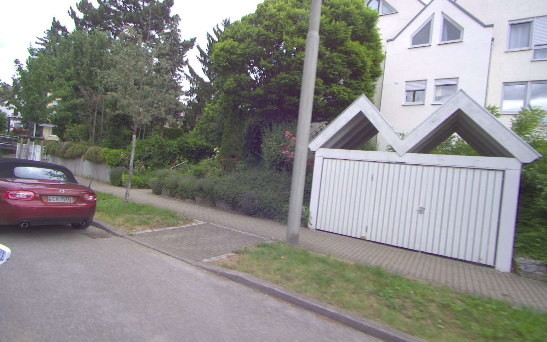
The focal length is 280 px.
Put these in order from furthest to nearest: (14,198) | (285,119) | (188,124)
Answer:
(188,124) > (285,119) > (14,198)

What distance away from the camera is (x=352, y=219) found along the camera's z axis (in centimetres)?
775

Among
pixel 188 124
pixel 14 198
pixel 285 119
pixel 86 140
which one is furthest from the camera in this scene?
pixel 188 124

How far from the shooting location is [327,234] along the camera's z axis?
25.7ft

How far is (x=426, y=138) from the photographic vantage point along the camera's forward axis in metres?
7.37

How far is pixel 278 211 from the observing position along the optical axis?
29.2 feet

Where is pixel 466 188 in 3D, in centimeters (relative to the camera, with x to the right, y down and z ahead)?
(441, 22, 644)

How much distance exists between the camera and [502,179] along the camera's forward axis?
6.18m

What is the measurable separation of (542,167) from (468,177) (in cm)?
350

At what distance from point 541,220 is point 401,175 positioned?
320 centimetres

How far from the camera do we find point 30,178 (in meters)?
4.99

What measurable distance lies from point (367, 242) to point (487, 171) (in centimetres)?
312

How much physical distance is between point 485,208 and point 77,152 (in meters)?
18.0

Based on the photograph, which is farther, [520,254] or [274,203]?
[274,203]

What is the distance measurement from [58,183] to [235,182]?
5.71 meters

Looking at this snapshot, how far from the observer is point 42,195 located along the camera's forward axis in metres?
4.60

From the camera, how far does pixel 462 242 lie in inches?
255

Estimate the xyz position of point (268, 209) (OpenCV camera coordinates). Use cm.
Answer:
(-20, 96, 905)

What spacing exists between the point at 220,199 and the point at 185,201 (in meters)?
1.71

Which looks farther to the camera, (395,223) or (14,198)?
(395,223)

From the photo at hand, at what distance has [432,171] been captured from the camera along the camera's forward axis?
6.84 metres

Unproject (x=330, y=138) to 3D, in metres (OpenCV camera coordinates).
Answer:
(1.61, -1.12, 8.18)

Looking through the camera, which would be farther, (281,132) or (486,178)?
(281,132)
